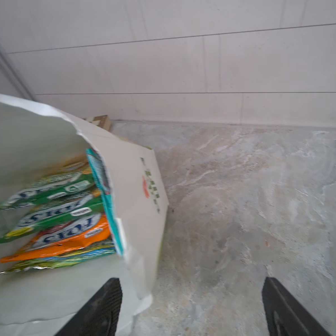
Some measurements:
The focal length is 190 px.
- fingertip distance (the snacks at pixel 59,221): 22.9cm.
